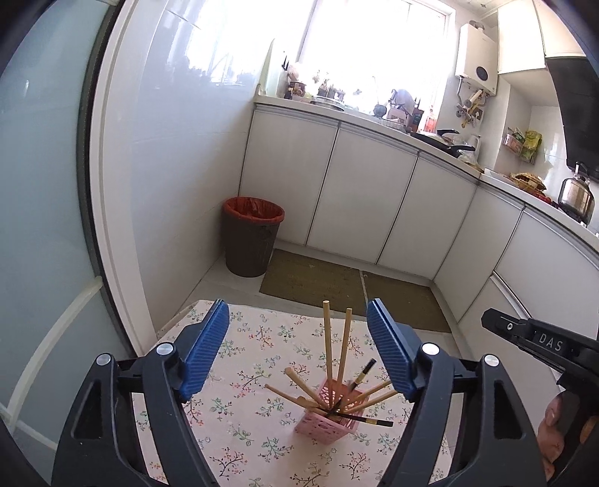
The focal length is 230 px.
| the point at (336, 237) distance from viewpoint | 1193 millimeters |
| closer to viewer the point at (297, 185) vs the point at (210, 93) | the point at (210, 93) |
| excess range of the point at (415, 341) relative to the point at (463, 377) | 22 millimeters |
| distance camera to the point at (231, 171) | 944 millimeters |
